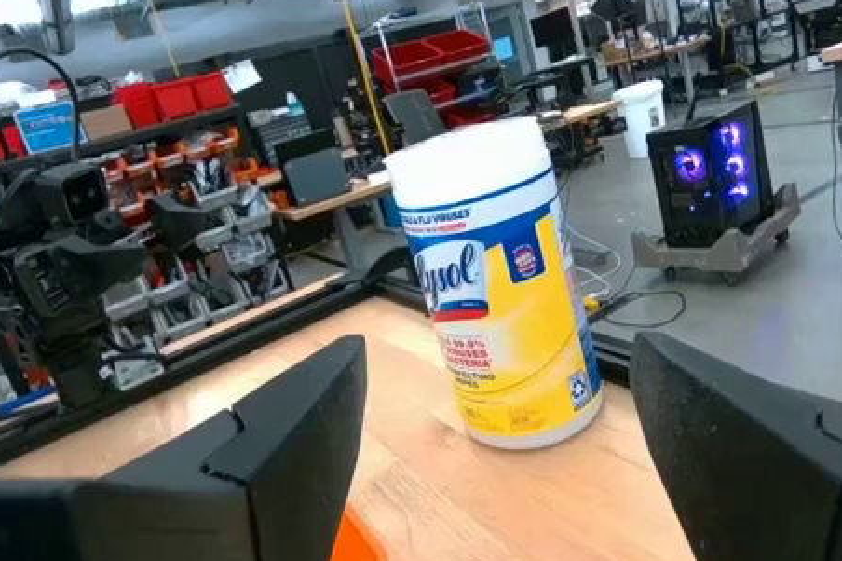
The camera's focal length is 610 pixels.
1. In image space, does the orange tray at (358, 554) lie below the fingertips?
Yes.
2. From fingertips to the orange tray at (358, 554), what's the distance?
Looks like 23.2 cm.
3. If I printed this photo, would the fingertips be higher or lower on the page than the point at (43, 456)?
In the photo, the fingertips appear higher than the point at (43, 456).
